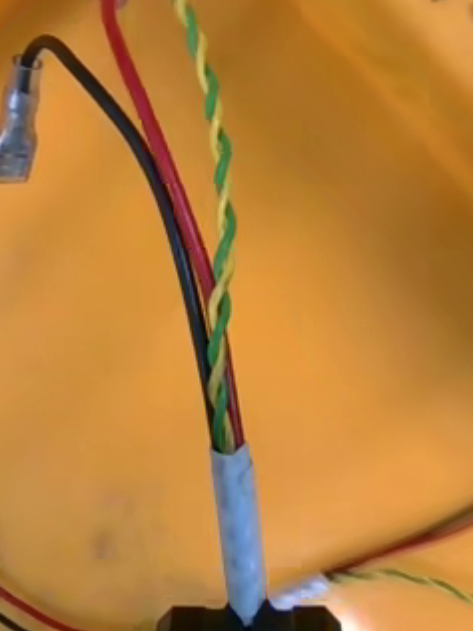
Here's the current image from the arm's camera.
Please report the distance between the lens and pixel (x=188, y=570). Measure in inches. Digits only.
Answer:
9.0
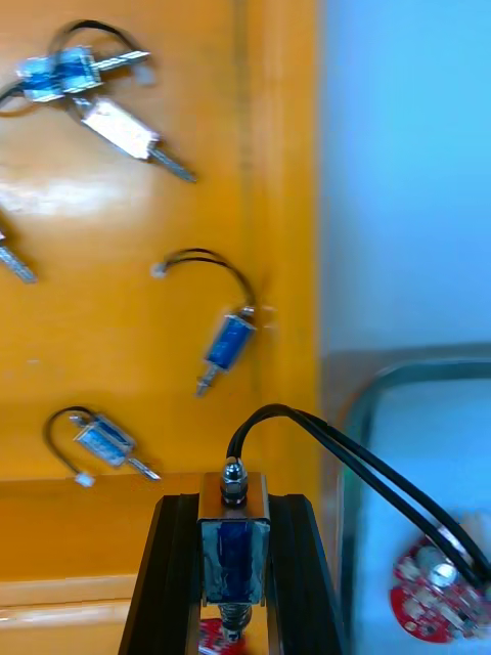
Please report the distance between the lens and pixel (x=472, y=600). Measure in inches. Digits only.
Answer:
10.4
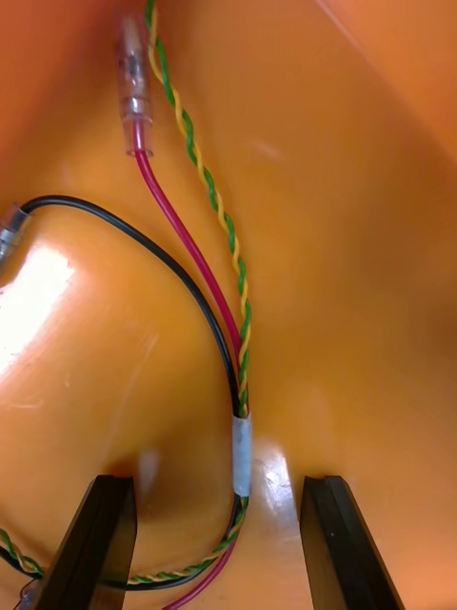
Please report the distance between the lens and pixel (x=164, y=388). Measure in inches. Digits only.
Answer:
3.6
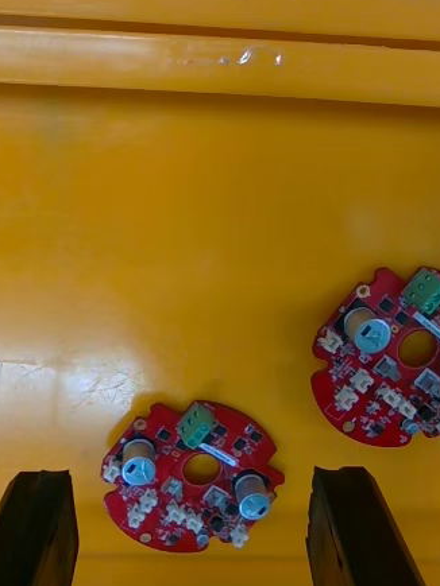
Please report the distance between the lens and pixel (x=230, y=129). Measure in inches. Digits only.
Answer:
8.3
